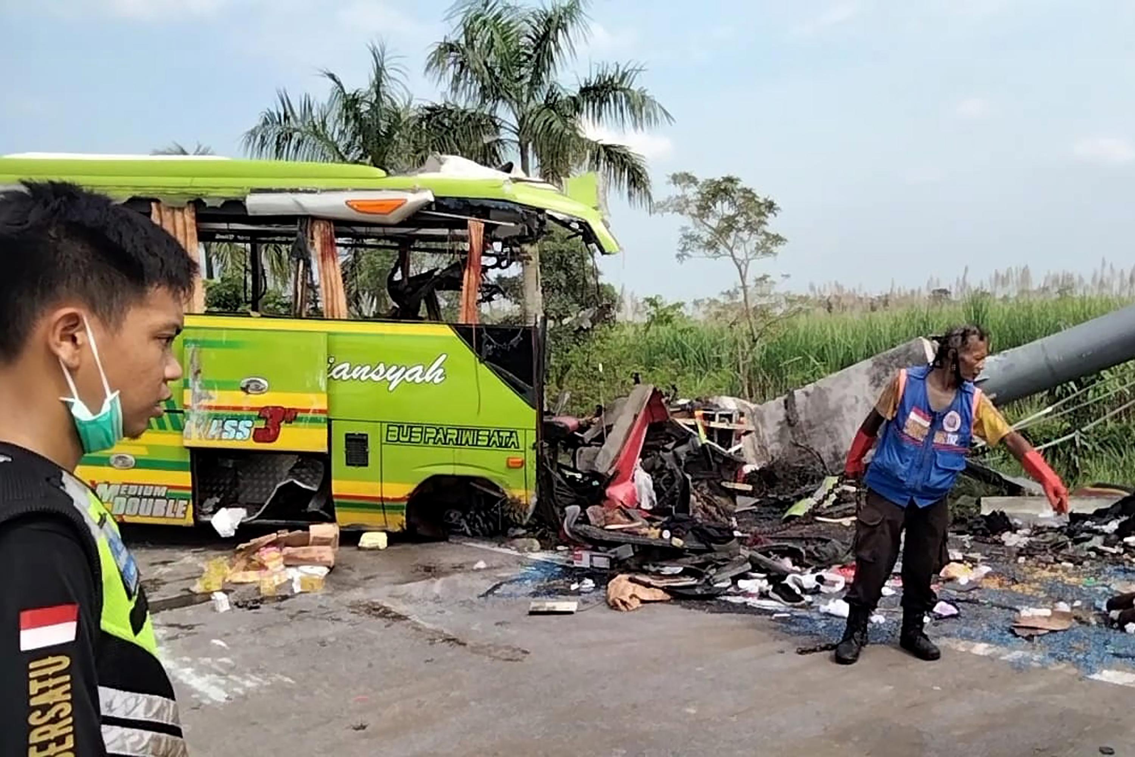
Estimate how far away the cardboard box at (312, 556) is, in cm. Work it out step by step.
Edges: (282, 554), (335, 557)
Actual span: about 37.1 cm
Apparent span = sqrt((335 - 282)^2 + (557 - 554)^2) = 53 px
Focal length: about 1030 px
Distance = focal length * actual span / apparent span = 1030 * 37.1 / 53 = 721.0 cm
